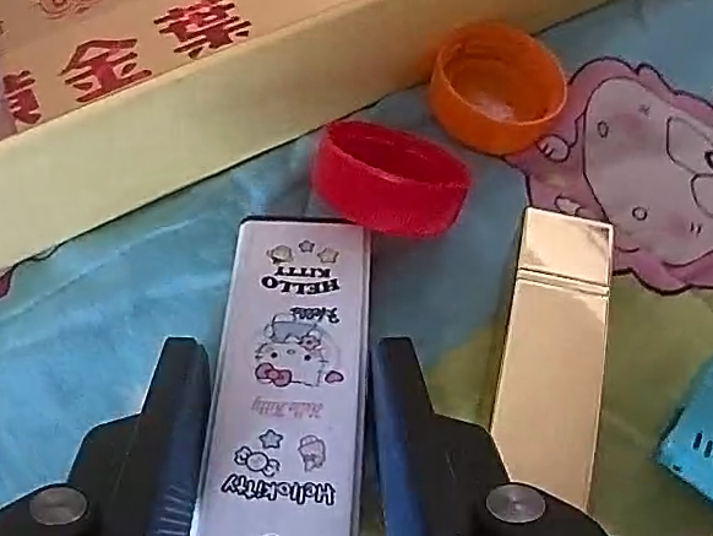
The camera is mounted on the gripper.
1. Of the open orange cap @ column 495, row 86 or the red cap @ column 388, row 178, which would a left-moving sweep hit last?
the red cap
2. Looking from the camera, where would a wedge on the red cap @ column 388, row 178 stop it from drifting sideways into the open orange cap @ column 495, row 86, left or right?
right
